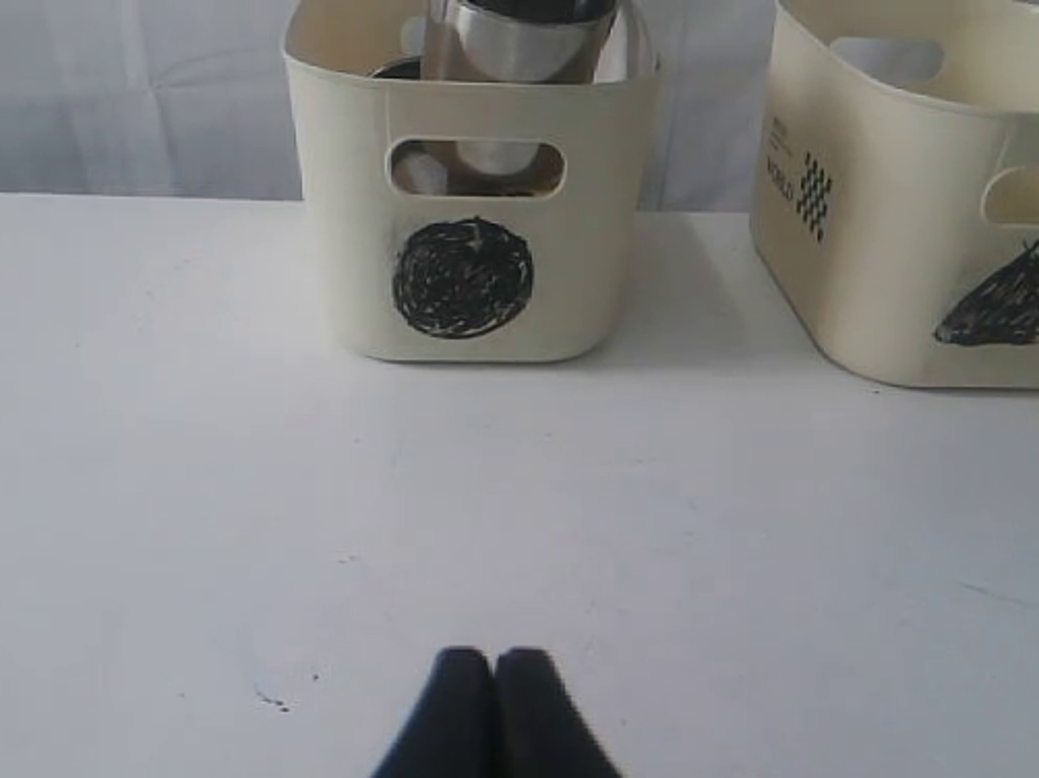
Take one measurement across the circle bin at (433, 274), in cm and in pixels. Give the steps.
True span ≈ 15.7 cm
Opposite edges: (303, 181), (640, 181)
Apparent span = 640 − 303 = 337 px
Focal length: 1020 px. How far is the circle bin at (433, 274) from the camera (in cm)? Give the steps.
Depth = focal length × true span ÷ apparent span = 1020 × 15.7 ÷ 337 = 47.5 cm
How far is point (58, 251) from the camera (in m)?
0.618
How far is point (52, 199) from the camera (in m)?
0.682
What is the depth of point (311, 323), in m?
0.554
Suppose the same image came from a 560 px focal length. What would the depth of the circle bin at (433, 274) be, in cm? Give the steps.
Depth = focal length × true span ÷ apparent span = 560 × 15.7 ÷ 337 = 26.1 cm
